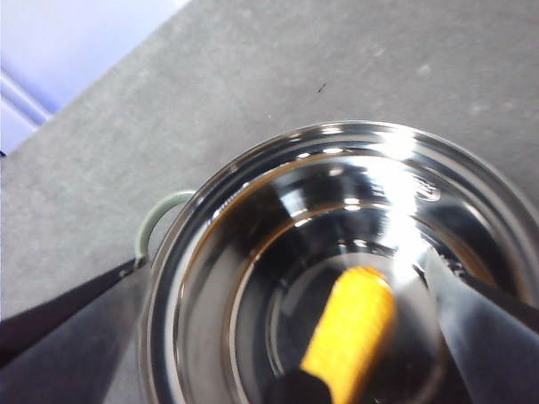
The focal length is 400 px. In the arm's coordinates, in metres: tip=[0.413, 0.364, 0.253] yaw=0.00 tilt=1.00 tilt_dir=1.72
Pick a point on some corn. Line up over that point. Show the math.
Corn: pixel (351, 333)
Going straight down, the gripper lands at: (342, 360)
Offset right in the picture ≈ 0.007 m
Offset up in the picture ≈ 0.014 m
Picture right, in the arm's axes = (cos(yaw), sin(yaw)) = (cos(0.00), sin(0.00)) = (1.000, 0.000)
Picture up, in the arm's axes = (-sin(yaw), cos(yaw)) = (0.000, 1.000)
Move = offset right · picture right + offset up · picture up = 0.007 · (1.000, 0.000) + 0.014 · (0.000, 1.000) = (0.007, 0.014) m
Target = tip + move = (0.413, 0.364) + (0.007, 0.014) = (0.420, 0.378) m
Length of the move = √(0.007² + 0.014²) = 0.016 m
Lined up before moving (within 0.02 m)? 0.016 < 0.02, so yes
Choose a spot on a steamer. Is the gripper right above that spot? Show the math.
Steamer: pixel (231, 243)
Going straight down, the gripper lands at: (342, 360)
Offset right in the picture ≈ -0.076 m
Offset up in the picture ≈ 0.083 m
Picture right, in the arm's axes = (cos(yaw), sin(yaw)) = (cos(0.00), sin(0.00)) = (1.000, 0.000)
Picture up, in the arm's axes = (-sin(yaw), cos(yaw)) = (0.000, 1.000)
Move = offset right · picture right + offset up · picture up = -0.076 · (1.000, 0.000) + 0.083 · (0.000, 1.000) = (-0.076, 0.083) m
Target = tip + move = (0.413, 0.364) + (-0.076, 0.083) = (0.337, 0.447) m
Length of the move = √((-0.076)² + 0.083²) = 0.113 m
Lined up (within 0.02 m)? 0.113 ≥ 0.02, so no
